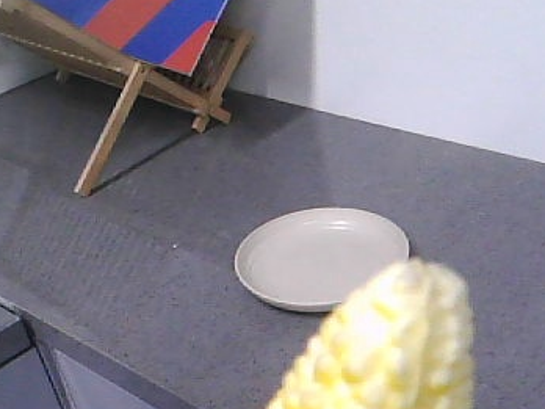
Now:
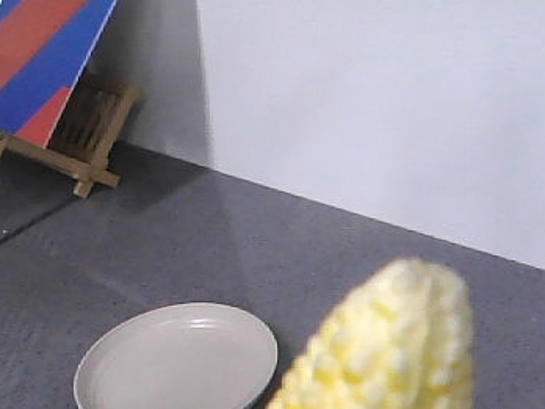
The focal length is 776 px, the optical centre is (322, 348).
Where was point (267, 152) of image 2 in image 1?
[368, 90]
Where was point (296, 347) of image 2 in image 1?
[418, 243]
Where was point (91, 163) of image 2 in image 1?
[209, 100]
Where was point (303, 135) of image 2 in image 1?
[406, 71]
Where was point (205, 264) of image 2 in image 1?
[322, 183]
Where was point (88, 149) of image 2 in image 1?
[204, 89]
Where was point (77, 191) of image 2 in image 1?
[195, 126]
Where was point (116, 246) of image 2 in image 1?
[239, 170]
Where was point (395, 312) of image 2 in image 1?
moved
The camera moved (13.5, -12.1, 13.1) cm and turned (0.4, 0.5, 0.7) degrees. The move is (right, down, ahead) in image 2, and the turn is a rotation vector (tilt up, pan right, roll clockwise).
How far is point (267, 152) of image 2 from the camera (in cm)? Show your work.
Same point in image 1: (368, 90)
Lens distortion: small
With the camera's turn undone = (368, 90) rotated by (-0.4, -0.5, -0.7) degrees = (358, 96)
Shift in x = 358 − 267 = 91 px
Pixels from centre = 358 − 322 = 36 px
Depth = (focal length × move right − pixels from centre × move ahead) ÷ shift = (776 × 13.5 − 36 × 13.1) ÷ 91 = (10476 − 471.6) ÷ 91 = 10004.4 ÷ 91 = 109.9 cm
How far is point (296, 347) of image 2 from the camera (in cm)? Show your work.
Same point in image 1: (418, 243)
Lens distortion: small
With the camera's turn undone = (418, 243) rotated by (-0.4, -0.5, -0.7) degrees = (410, 247)
Shift in x = 410 − 296 = 114 px
Pixels from centre = 410 − 322 = 88 px
Depth = (focal length × move right − pixels from centre × move ahead) ÷ shift = (776 × 13.5 − 88 × 13.1) ÷ 114 = (10476 − 1152.8) ÷ 114 = 9323.2 ÷ 114 = 81.8 cm
